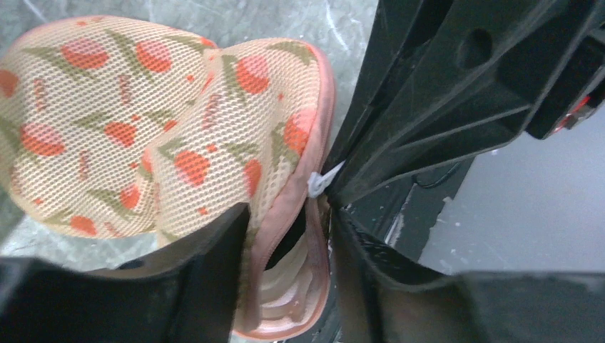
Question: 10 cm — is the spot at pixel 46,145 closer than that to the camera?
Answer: no

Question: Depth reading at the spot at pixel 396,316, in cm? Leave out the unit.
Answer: 5.2

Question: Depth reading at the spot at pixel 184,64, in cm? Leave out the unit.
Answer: 23.6

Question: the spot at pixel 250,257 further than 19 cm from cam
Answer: no

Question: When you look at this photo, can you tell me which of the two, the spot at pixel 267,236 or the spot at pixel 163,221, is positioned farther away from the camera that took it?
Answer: spot at pixel 163,221

